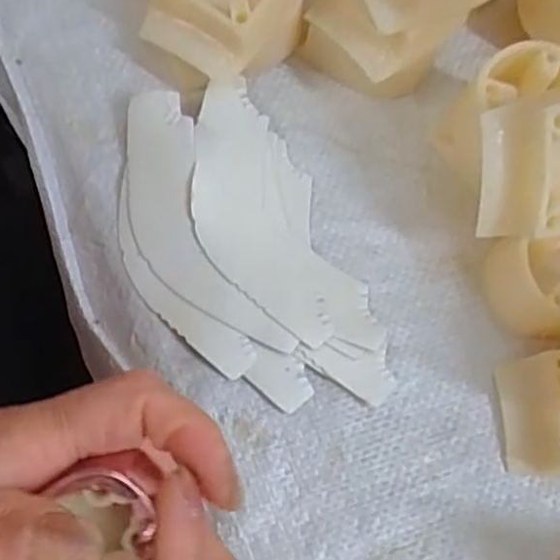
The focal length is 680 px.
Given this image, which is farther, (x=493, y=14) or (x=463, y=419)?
(x=493, y=14)

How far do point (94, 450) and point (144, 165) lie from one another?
0.146m

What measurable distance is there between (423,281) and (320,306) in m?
0.048

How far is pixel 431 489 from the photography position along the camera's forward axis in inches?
10.32

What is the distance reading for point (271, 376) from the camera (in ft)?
0.857

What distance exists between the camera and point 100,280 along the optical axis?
276 mm

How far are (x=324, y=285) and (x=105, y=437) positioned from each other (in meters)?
0.136

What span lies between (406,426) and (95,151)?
169mm

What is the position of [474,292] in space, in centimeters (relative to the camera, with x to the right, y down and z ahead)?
(7.7, 0.7, 29.2)

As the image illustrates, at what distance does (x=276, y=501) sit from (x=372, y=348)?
0.234 ft

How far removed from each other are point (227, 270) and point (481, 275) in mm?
104

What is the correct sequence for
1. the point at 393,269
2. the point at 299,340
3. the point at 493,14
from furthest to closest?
1. the point at 493,14
2. the point at 393,269
3. the point at 299,340

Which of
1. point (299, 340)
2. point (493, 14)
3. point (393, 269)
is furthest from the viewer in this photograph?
point (493, 14)

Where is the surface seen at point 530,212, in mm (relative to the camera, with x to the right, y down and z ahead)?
(87, -22, 266)

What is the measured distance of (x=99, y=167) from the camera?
28.5cm

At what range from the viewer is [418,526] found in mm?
255

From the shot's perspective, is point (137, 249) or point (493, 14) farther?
point (493, 14)

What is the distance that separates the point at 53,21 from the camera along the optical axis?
0.301m

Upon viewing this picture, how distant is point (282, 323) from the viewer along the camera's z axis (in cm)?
26.7

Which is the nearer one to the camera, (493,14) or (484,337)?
(484,337)

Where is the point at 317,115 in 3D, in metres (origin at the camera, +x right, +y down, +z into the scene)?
(0.014, -0.068, 0.314)

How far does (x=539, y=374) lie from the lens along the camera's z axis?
275 millimetres

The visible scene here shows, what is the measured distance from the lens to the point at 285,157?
299 millimetres
